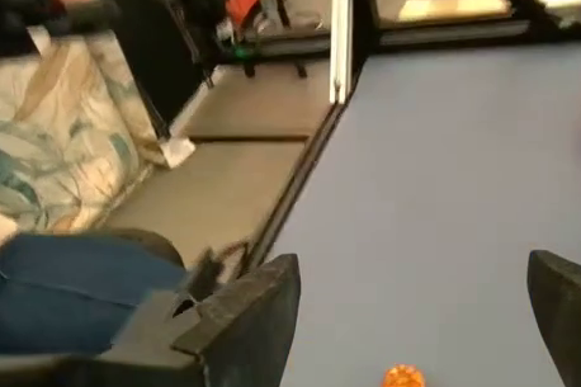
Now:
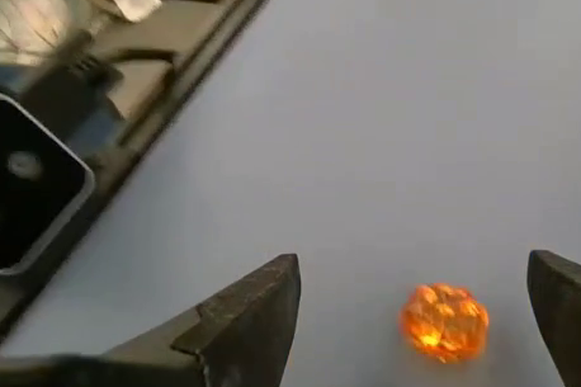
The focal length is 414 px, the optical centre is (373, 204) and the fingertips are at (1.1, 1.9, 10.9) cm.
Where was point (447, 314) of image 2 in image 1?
[404, 381]
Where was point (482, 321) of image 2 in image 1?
[421, 385]
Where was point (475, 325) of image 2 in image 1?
[418, 386]
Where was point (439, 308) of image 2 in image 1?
[400, 379]
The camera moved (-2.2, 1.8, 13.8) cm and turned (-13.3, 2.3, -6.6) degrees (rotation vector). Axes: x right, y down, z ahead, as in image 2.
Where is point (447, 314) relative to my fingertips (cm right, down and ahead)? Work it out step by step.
Same point in image 1: (404, 381)
Lens distortion: small
Corrected for the turn = (404, 381) rotated by (13.3, -2.3, 6.6) degrees = (372, 277)
Parallax in x = 372 − 447 = -75 px
Pixels from centre = 372 − 373 = -1 px
Depth = (focal length × move right − pixels from centre × move ahead) / parallax = (414 × (-2.2) − (-1) × 13.8) / (-75) = (-910.8 − (-13.8)) / (-75) = -897 / (-75) = 12.0 cm
Right of the camera = (x − centre x) × depth / focal length = (447 − 373) × 12.0 / 414 = 2.1 cm
Down from the camera = (y − centre y) × depth / focal length = (314 − 204) × 12.0 / 414 = 3.2 cm
From the fingertips = (right, down, depth) − fingertips = (2.1, 3.2, 12.0) − (1.1, 1.9, 10.9) = (1.0, 1.3, 1.1) cm
Between the fingers? maybe
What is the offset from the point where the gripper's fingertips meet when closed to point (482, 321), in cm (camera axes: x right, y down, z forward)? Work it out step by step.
Same point in image 1: (421, 385)
Lens distortion: small
Corrected for the turn = (421, 385) rotated by (13.3, -2.3, 6.6) degrees = (387, 282)
Parallax in x = 387 − 482 = -95 px
Pixels from centre = 387 − 373 = 14 px
Depth = (focal length × move right − pixels from centre × move ahead) / parallax = (414 × (-2.2) − 14 × 13.8) / (-95) = (-910.8 − 193.2) / (-95) = -1104 / (-95) = 11.6 cm
Right of the camera = (x − centre x) × depth / focal length = (482 − 373) × 11.6 / 414 = 3.1 cm
Down from the camera = (y − centre y) × depth / focal length = (321 − 204) × 11.6 / 414 = 3.3 cm
From the fingertips = (right, down, depth) − fingertips = (3.1, 3.3, 11.6) − (1.1, 1.9, 10.9) = (2.0, 1.4, 0.7) cm
Between the fingers? maybe
